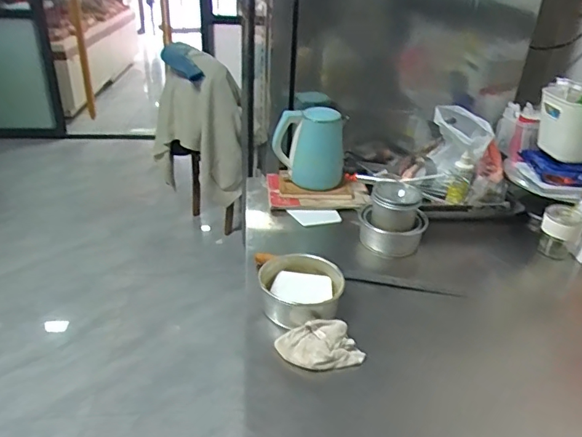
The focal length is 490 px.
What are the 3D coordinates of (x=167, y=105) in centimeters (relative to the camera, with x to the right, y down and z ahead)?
(-56.4, -51.4, 224.0)

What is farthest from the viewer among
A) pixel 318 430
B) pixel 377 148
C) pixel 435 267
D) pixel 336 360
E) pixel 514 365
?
pixel 377 148

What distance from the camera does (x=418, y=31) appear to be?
1.78 m

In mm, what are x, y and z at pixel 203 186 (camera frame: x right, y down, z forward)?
(-444, -163, 2489)

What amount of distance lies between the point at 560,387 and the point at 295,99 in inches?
38.04

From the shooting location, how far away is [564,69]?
155.0cm

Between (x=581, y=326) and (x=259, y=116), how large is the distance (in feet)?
3.94

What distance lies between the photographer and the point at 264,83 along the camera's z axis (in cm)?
170.4

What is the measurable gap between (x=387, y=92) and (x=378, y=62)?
0.444 ft

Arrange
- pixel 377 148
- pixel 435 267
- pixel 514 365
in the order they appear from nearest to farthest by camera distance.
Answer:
pixel 514 365
pixel 435 267
pixel 377 148

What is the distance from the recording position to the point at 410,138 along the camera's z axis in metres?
1.53

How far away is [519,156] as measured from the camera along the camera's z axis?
134.3 centimetres

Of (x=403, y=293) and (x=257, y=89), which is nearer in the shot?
(x=403, y=293)

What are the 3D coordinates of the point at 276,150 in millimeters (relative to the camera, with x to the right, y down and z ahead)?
(-40, -187, 1355)

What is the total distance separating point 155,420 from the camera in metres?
1.69

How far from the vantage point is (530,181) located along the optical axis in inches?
49.53

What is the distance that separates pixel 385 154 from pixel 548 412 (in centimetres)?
85.4

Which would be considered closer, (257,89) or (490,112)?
(490,112)

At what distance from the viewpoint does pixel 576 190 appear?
116.5cm

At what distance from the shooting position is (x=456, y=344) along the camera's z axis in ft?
4.09

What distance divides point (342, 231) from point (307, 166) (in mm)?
205

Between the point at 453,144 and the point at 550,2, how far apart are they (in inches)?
22.99

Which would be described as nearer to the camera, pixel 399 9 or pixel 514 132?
pixel 514 132
